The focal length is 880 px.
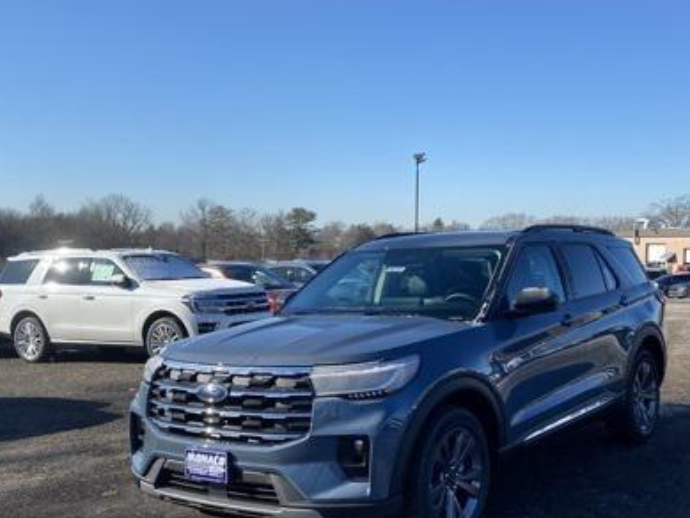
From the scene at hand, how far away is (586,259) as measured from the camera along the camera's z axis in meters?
6.90

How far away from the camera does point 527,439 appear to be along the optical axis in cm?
546

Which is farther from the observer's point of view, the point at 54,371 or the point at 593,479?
the point at 54,371

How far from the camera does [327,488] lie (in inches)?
169

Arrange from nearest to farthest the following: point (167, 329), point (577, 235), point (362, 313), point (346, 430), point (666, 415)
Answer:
point (346, 430)
point (362, 313)
point (577, 235)
point (666, 415)
point (167, 329)

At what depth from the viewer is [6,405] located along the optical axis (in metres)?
10.2

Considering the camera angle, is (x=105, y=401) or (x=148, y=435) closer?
(x=148, y=435)

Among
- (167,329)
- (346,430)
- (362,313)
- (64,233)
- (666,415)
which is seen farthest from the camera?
(64,233)

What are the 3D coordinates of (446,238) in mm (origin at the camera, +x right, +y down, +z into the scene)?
(734, -146, 6346)

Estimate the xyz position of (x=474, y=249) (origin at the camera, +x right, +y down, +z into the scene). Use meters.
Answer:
(0.89, -0.07, 5.98)

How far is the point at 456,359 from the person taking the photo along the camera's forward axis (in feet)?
15.8

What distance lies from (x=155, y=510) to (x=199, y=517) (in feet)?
1.25

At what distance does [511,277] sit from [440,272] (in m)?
0.48

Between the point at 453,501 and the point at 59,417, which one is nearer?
the point at 453,501

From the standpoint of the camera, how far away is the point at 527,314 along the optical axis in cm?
540

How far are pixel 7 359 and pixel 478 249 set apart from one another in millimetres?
11435

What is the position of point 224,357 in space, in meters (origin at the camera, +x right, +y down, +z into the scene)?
(-0.65, 0.53, 4.76)

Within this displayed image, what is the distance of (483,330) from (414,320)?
1.38ft

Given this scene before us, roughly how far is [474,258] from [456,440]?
4.87 ft

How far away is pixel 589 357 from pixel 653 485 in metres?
1.02

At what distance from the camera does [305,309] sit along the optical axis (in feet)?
19.8

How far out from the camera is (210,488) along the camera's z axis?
15.1 ft

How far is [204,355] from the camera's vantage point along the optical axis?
486 centimetres
